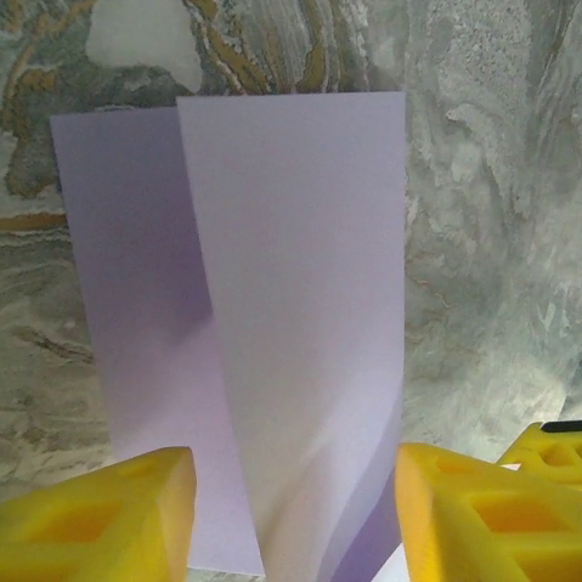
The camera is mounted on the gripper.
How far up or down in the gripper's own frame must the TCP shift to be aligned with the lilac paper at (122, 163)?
2.3 in up
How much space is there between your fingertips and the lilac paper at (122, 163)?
2.5 in
